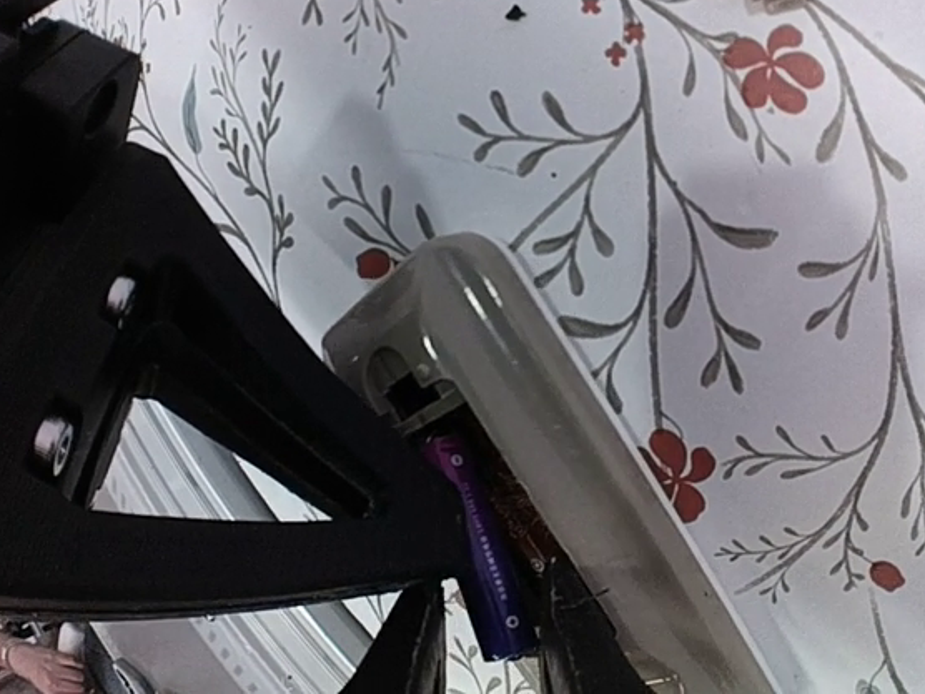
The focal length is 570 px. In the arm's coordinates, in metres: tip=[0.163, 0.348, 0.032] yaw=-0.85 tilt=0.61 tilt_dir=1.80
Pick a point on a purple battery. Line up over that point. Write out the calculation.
Purple battery: pixel (504, 628)
Where the gripper would land: (491, 580)
Error right in the picture ~ 0.007 m
Error up in the picture ~ -0.003 m
Picture right, in the arm's axes = (cos(yaw), sin(yaw)) = (cos(-0.85), sin(-0.85)) = (0.660, -0.751)
Picture up, in the arm's axes = (-sin(yaw), cos(yaw)) = (0.751, 0.660)
Move = error right * picture right + error up * picture up = 0.007 * (0.660, -0.751) + (-0.003) * (0.751, 0.660) = (0.002, -0.007) m
Target = tip + move = (0.163, 0.348) + (0.002, -0.007) = (0.165, 0.341) m
Length of the move = sqrt(0.002**2 + (-0.007)**2) = 0.007 m
Lined up before the move (within 0.02 m)? 0.007 < 0.02, so yes
